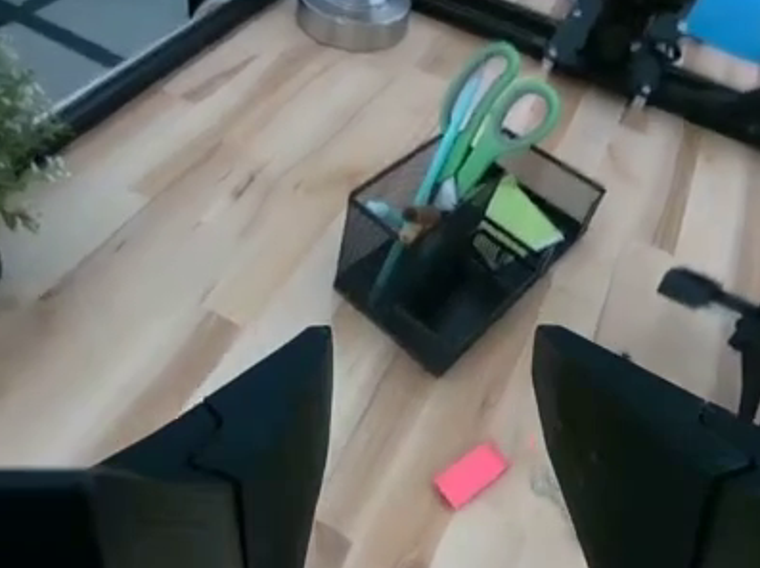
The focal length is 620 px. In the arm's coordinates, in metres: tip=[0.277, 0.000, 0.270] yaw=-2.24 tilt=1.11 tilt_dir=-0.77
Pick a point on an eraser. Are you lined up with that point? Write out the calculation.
Eraser: at (473, 473)
Spot straight below the gripper: below the picture
Error right in the picture ≈ 0.099 m
Error up in the picture ≈ 0.099 m
Picture right, in the arm's axes = (cos(yaw), sin(yaw)) = (cos(-2.24), sin(-2.24)) = (-0.620, -0.784)
Picture up, in the arm's axes = (-sin(yaw), cos(yaw)) = (0.784, -0.620)
Move = error right * picture right + error up * picture up = 0.099 * (-0.620, -0.784) + 0.099 * (0.784, -0.620) = (0.016, -0.139) m
Goal = tip + move = (0.277, 0.000) + (0.016, -0.139) = (0.293, -0.139) m
Length of the move = sqrt(0.016^2 + (-0.139)^2) = 0.140 m
Lined up (within 0.02 m)? 0.140 >= 0.02, so no
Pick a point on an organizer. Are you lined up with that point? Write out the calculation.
Organizer: at (460, 274)
Spot straight below the gripper: below the picture
Error right in the picture ≈ 0.102 m
Error up in the picture ≈ 0.254 m
Picture right, in the arm's axes = (cos(yaw), sin(yaw)) = (cos(-2.24), sin(-2.24)) = (-0.620, -0.784)
Picture up, in the arm's axes = (-sin(yaw), cos(yaw)) = (0.784, -0.620)
Move = error right * picture right + error up * picture up = 0.102 * (-0.620, -0.784) + 0.254 * (0.784, -0.620) = (0.136, -0.237) m
Goal = tip + move = (0.277, 0.000) + (0.136, -0.237) = (0.413, -0.237) m
Length of the move = sqrt(0.136^2 + (-0.237)^2) = 0.273 m
Lined up (within 0.02 m)? 0.273 >= 0.02, so no
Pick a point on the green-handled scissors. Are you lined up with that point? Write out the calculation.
Green-handled scissors: at (481, 146)
Spot straight below the gripper: below the picture
Error right in the picture ≈ 0.079 m
Error up in the picture ≈ 0.253 m
Picture right, in the arm's axes = (cos(yaw), sin(yaw)) = (cos(-2.24), sin(-2.24)) = (-0.620, -0.784)
Picture up, in the arm's axes = (-sin(yaw), cos(yaw)) = (0.784, -0.620)
Move = error right * picture right + error up * picture up = 0.079 * (-0.620, -0.784) + 0.253 * (0.784, -0.620) = (0.149, -0.219) m
Goal = tip + move = (0.277, 0.000) + (0.149, -0.219) = (0.426, -0.219) m
Length of the move = sqrt(0.149^2 + (-0.219)^2) = 0.265 m
Lined up (within 0.02 m)? 0.265 >= 0.02, so no
